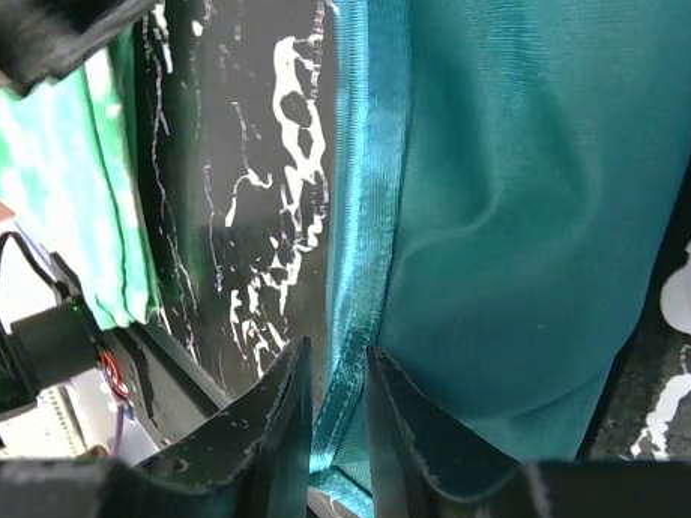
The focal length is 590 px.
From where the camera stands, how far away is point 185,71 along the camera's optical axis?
23.7cm

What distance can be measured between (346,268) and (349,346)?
0.065ft

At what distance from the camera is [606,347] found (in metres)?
0.121

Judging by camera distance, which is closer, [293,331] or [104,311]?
[293,331]

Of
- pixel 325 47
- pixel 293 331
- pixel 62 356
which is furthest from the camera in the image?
pixel 62 356

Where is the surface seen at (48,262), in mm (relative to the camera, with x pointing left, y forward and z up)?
(279, 548, -3)

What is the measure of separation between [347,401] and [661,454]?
0.072 m

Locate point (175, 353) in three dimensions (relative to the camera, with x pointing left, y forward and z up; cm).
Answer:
(11.2, 38.3, -6.2)

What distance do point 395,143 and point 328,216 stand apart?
0.212 feet

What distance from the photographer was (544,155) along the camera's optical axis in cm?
11.4

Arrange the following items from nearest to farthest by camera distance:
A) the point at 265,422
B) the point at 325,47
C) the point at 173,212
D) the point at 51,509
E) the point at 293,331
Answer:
the point at 51,509 → the point at 265,422 → the point at 325,47 → the point at 293,331 → the point at 173,212

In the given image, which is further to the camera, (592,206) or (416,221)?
(416,221)

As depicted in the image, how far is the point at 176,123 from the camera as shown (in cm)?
26.1

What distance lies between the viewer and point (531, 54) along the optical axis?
4.36 inches

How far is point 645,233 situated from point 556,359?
0.107 feet

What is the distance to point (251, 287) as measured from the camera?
10.07 inches

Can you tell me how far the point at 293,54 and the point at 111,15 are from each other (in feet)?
0.256

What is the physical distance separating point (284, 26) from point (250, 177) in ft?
0.208

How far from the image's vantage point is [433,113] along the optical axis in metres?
0.127

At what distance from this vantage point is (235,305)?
10.92 inches

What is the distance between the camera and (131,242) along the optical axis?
1.026ft

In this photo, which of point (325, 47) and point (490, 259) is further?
point (325, 47)

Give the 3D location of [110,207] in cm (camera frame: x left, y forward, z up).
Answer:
(12.0, 29.9, 2.6)
